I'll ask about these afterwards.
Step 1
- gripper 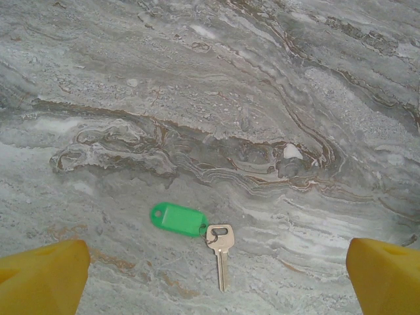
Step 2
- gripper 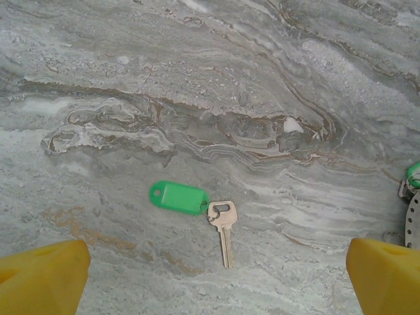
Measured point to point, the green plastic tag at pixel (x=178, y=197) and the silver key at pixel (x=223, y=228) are 4.4cm apart.
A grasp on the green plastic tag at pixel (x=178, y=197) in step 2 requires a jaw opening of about 2.2cm.
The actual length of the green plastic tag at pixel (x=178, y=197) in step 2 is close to 4.9cm.
